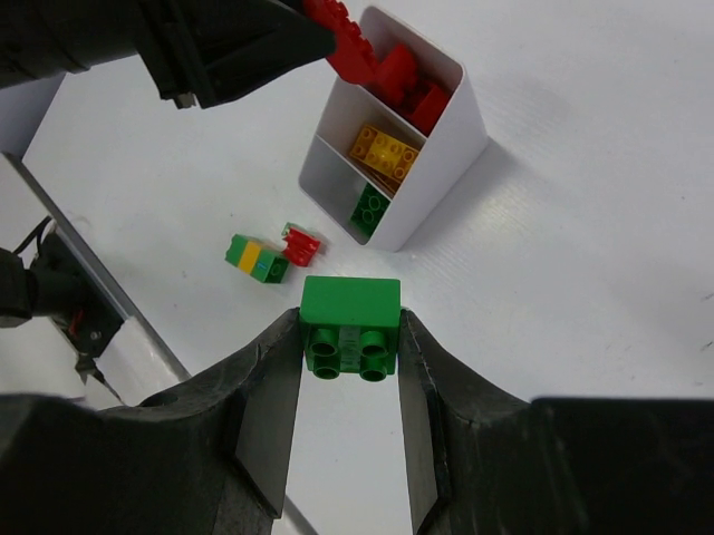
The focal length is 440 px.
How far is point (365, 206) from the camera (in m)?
0.41
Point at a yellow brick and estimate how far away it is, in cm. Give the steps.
Location: (251, 251)
Edges: (244, 271), (255, 243)
Apparent span = √((255 - 244)² + (271 - 243)²) = 30 px
Real span ≈ 3.2 cm
Depth = focal length · real span / apparent span = 440 · 3.2 / 30 = 46.9 cm
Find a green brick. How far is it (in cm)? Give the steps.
Location: (348, 314)
Edges: (347, 373), (351, 278)
Apparent span = √((351 - 347)² + (373 - 278)²) = 95 px
Real span ≈ 3.2 cm
Depth = focal length · real span / apparent span = 440 · 3.2 / 95 = 14.8 cm
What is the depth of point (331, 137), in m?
0.38
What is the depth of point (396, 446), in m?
0.41
